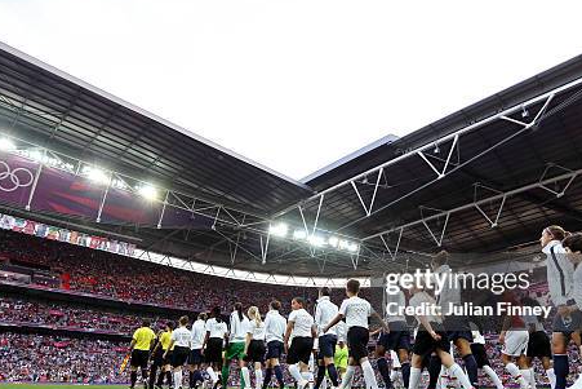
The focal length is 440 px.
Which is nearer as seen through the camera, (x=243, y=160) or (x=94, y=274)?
(x=243, y=160)

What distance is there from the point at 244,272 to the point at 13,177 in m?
22.0

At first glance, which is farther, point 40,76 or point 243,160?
point 243,160

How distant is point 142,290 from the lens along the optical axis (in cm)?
3166

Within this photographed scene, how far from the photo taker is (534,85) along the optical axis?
14151mm

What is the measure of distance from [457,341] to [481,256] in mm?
27053

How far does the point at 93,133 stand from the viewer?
60.4 ft

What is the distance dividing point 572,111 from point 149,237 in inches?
1031

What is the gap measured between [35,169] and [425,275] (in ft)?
57.8

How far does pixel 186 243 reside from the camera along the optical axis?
32958mm

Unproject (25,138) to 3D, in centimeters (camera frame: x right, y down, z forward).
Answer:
(-1132, -235, 1922)

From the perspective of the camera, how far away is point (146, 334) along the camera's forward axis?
11.2m

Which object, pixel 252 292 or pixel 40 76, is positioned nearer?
pixel 40 76

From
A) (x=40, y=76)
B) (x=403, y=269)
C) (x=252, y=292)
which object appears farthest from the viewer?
(x=252, y=292)

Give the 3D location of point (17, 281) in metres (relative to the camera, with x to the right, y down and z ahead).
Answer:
(-16.23, 5.15, 26.60)

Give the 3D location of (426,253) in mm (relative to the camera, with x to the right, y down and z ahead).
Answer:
(8957, 3929, 29096)

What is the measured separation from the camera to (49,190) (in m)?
18.9

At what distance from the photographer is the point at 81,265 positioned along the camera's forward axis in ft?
99.0

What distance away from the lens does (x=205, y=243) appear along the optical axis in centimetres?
3271

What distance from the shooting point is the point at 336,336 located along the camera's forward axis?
8698mm

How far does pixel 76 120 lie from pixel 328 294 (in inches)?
532

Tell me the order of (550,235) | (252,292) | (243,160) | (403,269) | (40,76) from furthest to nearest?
(252,292), (403,269), (243,160), (40,76), (550,235)

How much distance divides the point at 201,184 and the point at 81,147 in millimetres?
5359
